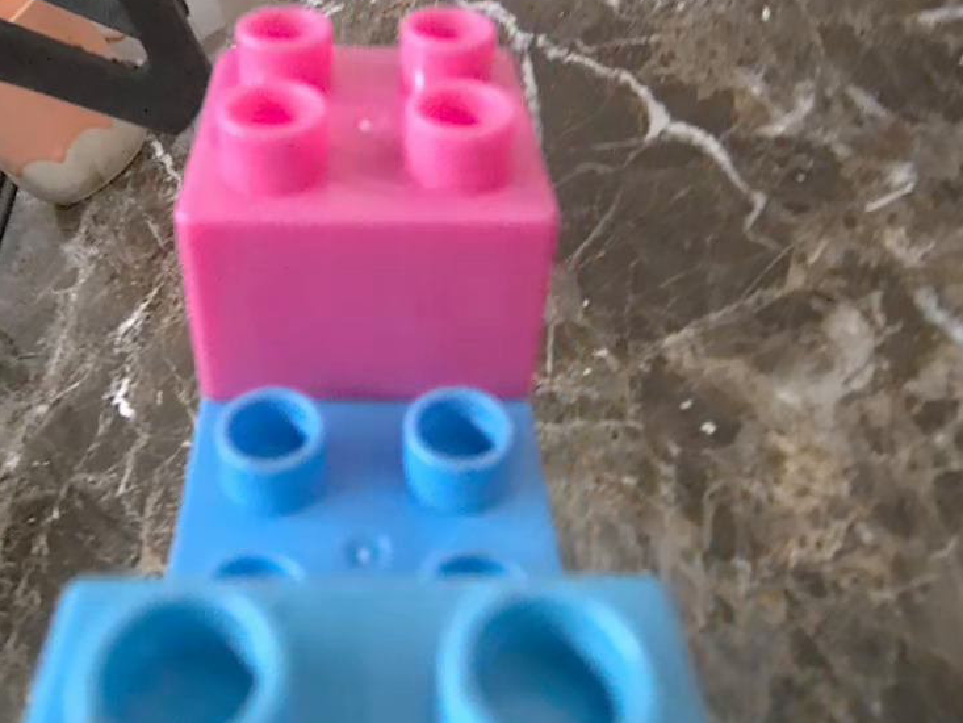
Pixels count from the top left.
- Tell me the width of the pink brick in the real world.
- About 3.1cm.
